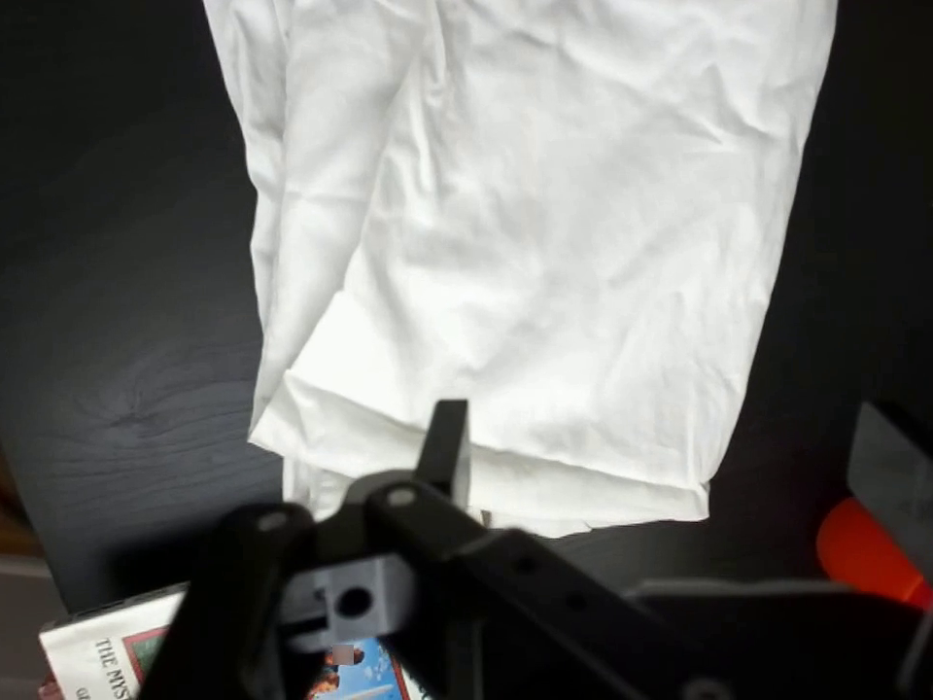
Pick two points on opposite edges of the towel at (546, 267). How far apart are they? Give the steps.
Real size ≈ 24.6 cm
Edges: (255, 267), (777, 267)
Size in the image = 777 − 255 = 522 px
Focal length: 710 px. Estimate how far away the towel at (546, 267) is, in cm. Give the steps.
Depth = focal length × real size ÷ size in the image = 710 × 24.6 ÷ 522 = 33.5 cm
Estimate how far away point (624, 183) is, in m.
0.32
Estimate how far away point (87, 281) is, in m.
0.31
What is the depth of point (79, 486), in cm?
33.2
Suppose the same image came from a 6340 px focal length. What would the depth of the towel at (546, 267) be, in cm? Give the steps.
Depth = focal length × real size ÷ size in the image = 6340 × 24.6 ÷ 522 = 298.8 cm
